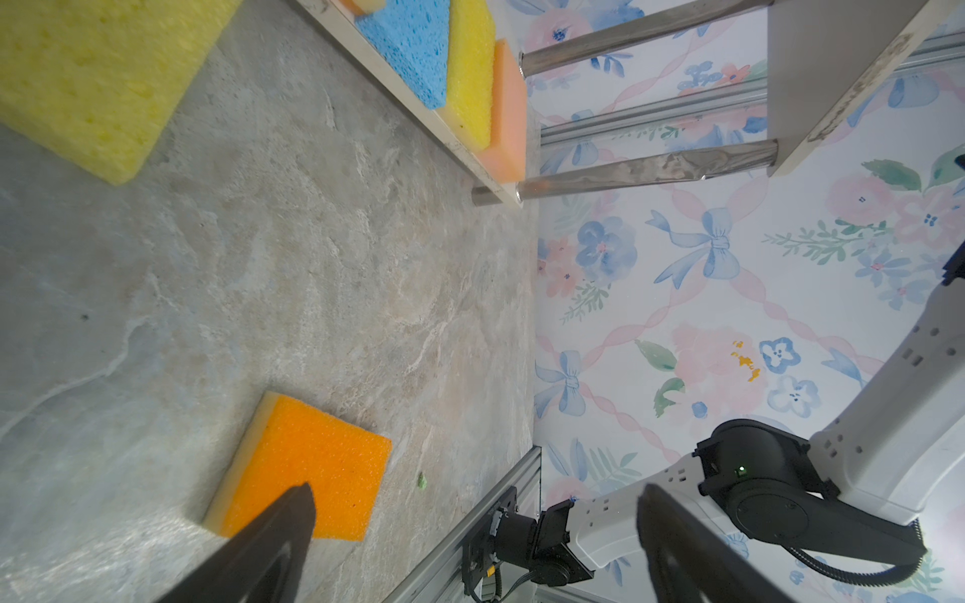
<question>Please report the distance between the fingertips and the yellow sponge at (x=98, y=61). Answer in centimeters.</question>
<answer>Something like 21 centimeters.</answer>
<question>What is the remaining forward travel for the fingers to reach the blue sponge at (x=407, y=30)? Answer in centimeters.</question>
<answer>About 20 centimeters along the axis.</answer>
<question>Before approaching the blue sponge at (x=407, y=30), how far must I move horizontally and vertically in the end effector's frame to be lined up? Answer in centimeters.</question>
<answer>To center the blue sponge at (x=407, y=30) on the tool axis, the gripper moves 4 centimeters left and 14 centimeters up.</answer>
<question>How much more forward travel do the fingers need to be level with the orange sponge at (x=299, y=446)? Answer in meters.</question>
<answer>About 0.09 meters.</answer>
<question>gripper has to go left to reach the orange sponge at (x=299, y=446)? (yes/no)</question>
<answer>yes</answer>
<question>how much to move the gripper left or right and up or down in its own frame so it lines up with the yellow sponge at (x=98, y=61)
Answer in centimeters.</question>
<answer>The alignment correction needed for the yellow sponge at (x=98, y=61) in the tool frame is 15 centimeters left and 11 centimeters up.</answer>
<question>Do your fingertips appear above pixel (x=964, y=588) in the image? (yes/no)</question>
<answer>Yes.</answer>
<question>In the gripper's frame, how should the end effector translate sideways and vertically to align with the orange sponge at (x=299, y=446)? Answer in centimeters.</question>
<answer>The gripper should go 11 centimeters left and 8 centimeters down.</answer>
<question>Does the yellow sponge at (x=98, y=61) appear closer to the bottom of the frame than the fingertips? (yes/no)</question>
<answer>No.</answer>
